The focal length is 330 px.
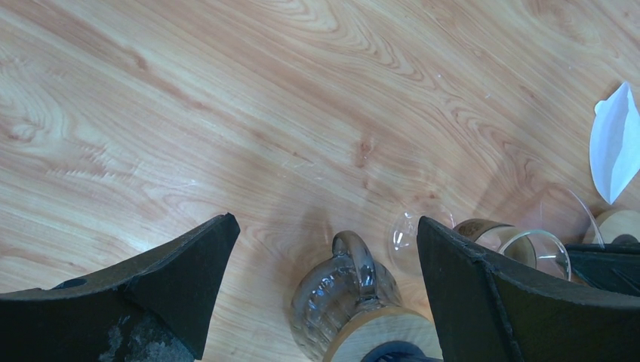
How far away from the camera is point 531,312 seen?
0.067 m

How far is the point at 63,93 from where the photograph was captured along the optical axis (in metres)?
0.254

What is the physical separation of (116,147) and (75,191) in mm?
47

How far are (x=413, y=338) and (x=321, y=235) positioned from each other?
0.414 feet

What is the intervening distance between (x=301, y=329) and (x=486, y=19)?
0.370 m

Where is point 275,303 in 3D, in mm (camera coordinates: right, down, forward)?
(-48, 114, 310)

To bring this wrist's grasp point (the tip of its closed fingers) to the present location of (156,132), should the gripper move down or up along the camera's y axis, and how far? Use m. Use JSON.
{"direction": "up", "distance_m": 0.061}

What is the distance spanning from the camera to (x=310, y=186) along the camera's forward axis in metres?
0.312

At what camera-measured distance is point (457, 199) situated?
357 mm

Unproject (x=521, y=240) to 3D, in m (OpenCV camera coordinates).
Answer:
(0.139, 0.041, 0.230)

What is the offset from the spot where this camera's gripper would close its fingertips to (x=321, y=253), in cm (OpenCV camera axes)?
(-0.3, 5.0, 16.9)

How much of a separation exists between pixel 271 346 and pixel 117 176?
0.206m

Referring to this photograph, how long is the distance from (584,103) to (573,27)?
9.2cm

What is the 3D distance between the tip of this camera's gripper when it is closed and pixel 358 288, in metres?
0.121

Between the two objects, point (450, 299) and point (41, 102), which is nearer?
point (450, 299)

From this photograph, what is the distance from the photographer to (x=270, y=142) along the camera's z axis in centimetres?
29.9

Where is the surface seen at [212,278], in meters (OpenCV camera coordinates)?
(-0.043, 0.036, 0.125)

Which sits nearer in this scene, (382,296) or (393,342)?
(393,342)

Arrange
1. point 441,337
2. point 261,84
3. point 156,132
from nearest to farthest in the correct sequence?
point 441,337, point 156,132, point 261,84

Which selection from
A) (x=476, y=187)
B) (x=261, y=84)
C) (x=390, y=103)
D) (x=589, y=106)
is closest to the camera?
(x=261, y=84)

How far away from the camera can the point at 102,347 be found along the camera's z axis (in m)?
0.064

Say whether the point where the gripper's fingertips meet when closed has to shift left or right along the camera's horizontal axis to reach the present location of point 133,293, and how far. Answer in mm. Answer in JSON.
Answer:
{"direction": "left", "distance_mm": 42}

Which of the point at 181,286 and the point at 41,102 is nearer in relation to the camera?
the point at 181,286

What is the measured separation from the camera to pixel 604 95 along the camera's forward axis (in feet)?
1.333

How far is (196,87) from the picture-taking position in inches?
11.00

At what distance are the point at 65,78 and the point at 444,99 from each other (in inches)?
13.53

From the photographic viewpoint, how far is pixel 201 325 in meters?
0.114
